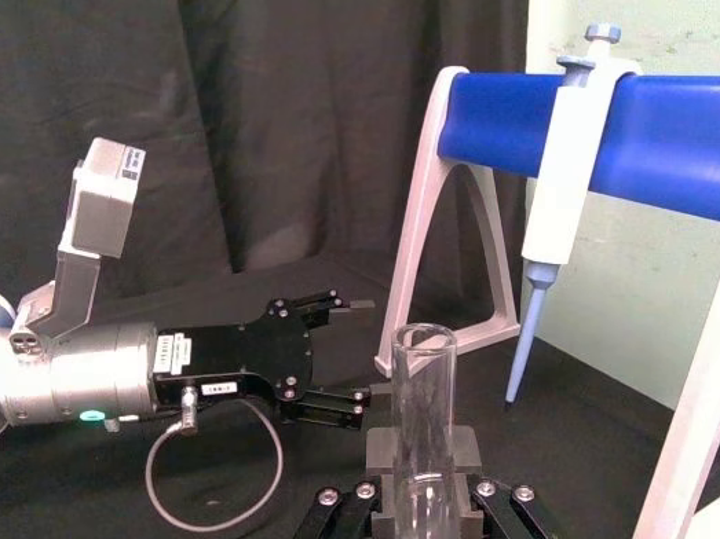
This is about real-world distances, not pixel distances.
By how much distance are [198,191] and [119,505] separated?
1.422ft

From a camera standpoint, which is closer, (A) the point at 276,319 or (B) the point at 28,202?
(A) the point at 276,319

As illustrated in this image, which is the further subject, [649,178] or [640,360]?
[640,360]

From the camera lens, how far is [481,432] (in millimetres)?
441

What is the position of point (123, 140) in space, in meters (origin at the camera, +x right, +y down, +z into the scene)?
(-0.284, -0.155, 0.660)

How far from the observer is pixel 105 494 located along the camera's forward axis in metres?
0.394

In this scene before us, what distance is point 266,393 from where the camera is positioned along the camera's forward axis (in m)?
0.340

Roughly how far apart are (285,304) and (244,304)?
322mm

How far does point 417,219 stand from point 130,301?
1.405 ft

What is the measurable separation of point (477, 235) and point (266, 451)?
23.47 inches

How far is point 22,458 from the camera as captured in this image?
436 millimetres

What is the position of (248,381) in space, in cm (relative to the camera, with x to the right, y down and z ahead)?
(-6.9, 6.9, 33.7)

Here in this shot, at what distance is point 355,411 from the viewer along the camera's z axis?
1.105 feet

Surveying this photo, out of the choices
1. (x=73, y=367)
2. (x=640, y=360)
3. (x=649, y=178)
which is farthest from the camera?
(x=640, y=360)

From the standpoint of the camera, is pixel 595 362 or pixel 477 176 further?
pixel 595 362

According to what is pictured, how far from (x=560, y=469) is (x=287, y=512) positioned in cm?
20.2

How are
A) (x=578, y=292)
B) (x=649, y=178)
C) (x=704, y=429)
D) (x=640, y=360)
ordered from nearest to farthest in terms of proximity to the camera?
(x=704, y=429) → (x=649, y=178) → (x=640, y=360) → (x=578, y=292)

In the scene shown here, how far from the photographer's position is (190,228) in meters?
0.731

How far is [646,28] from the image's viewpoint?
674 millimetres

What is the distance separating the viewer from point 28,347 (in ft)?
0.979

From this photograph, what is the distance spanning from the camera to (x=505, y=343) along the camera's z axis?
0.572 metres

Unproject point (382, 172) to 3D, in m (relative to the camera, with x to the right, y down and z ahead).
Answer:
(0.034, -0.146, 0.820)

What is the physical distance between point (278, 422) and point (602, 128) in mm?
332
